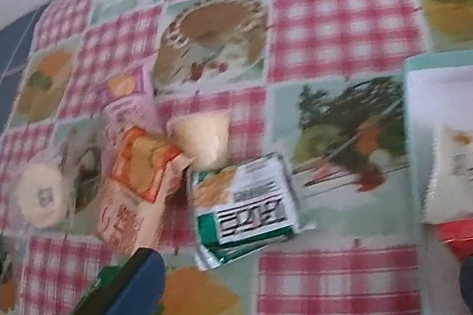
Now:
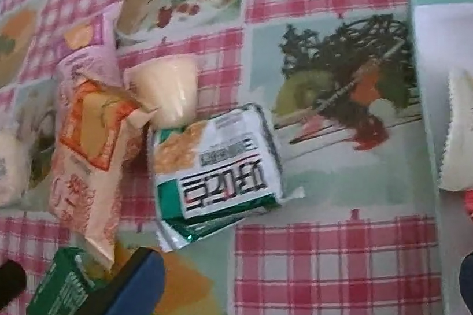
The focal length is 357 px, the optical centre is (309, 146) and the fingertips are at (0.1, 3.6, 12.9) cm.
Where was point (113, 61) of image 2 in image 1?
[153, 109]
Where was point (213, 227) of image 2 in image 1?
[242, 251]
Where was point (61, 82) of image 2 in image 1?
[107, 125]
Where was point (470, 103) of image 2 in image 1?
[451, 153]
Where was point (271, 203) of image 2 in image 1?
[289, 233]
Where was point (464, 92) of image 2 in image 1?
[445, 143]
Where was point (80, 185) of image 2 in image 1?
[129, 214]
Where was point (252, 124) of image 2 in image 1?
[275, 170]
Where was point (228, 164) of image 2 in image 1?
[256, 201]
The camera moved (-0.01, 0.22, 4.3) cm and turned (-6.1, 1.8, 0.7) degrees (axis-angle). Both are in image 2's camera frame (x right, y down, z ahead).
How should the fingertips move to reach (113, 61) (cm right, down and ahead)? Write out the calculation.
In image 1: (153, 109)
Lens distortion: too large to triangulate
Depth by eye ≈ 20.4 cm
Right of the camera ≈ -12.8 cm
Down from the camera ≈ -5.6 cm
Offset = (right, down, depth) − fingertips = (-12.8, -5.6, 20.4) − (0.1, 3.6, 12.9) = (-12.9, -9.2, 7.5) cm
Between the fingers? no
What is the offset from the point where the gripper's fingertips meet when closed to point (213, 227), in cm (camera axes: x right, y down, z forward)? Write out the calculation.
In image 1: (242, 251)
Lens distortion: small
Without the rotation = (242, 251) rotated by (6.1, -1.8, -0.7) degrees = (233, 212)
Shift in x = 233 − 213 = 20 px
Pixels from centre = 233 − 309 = -76 px
Depth = (focal length × move right − pixels from centre × move ahead) / shift = (357 × (-0.01) − (-76) × 4.3) / 20 = (-3.57 − (-326.8)) / 20 = 323.23 / 20 = 16.2 cm
Right of the camera ≈ -4.5 cm
Down from the camera ≈ 3.8 cm
Offset = (right, down, depth) − fingertips = (-4.5, 3.8, 16.2) − (0.1, 3.6, 12.9) = (-4.6, 0.2, 3.3) cm
Between the fingers? no
